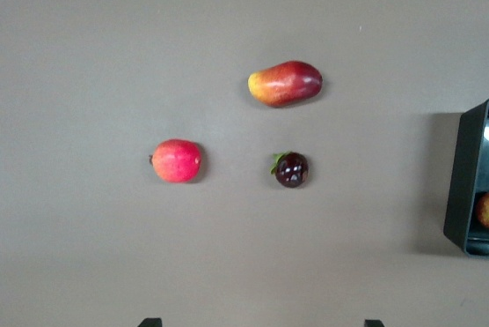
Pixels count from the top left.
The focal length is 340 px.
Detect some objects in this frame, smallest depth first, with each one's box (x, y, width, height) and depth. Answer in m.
1. red yellow apple: [248, 61, 75, 46]; 0.541 m
2. red yellow apple: [150, 138, 51, 44]; 0.557 m

